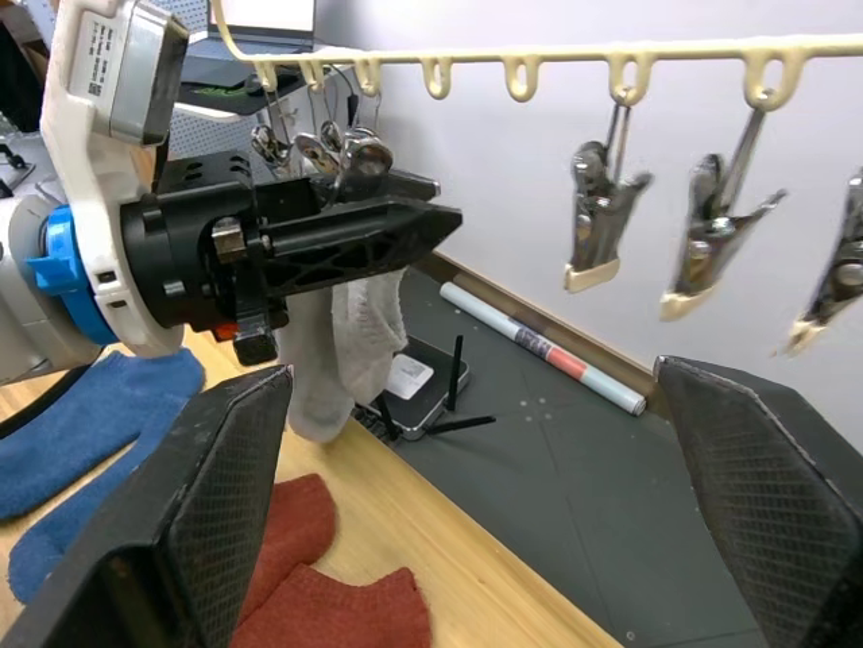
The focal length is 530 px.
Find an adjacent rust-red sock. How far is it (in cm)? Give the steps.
Location: (313, 610)
Edges: (263, 606), (425, 606)
Apparent size = 425 - 263 = 162 px
Actual size ≈ 9.0 cm
Depth = focal length · actual size / apparent size = 530 · 9.0 / 162 = 29.4 cm
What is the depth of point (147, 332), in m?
0.170
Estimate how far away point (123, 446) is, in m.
0.395
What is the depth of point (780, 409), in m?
0.072
